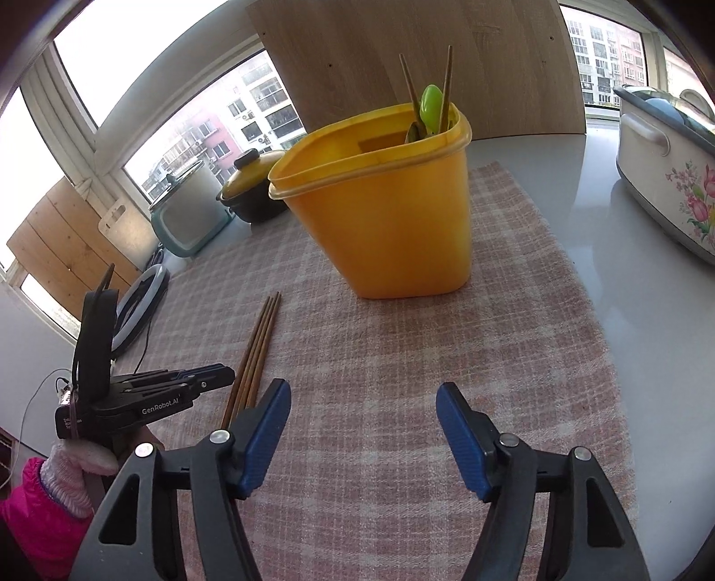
* **depth to the green spoon near x=430, y=109 (metres):** 0.168
* **depth to the surface at x=367, y=94 (metres):** 0.360
* **depth to the surface at x=234, y=215 (metres):** 0.548
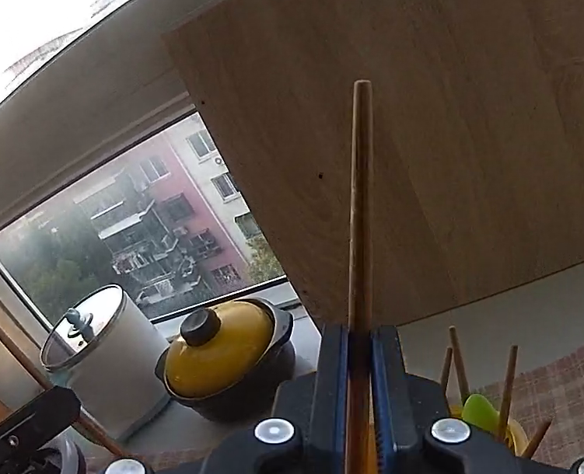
* **depth to the surface at x=153, y=169 (metres):** 0.659
* **depth to the surface at x=575, y=398 (metres):** 0.352
* **depth to the surface at x=253, y=468 (metres):** 0.073
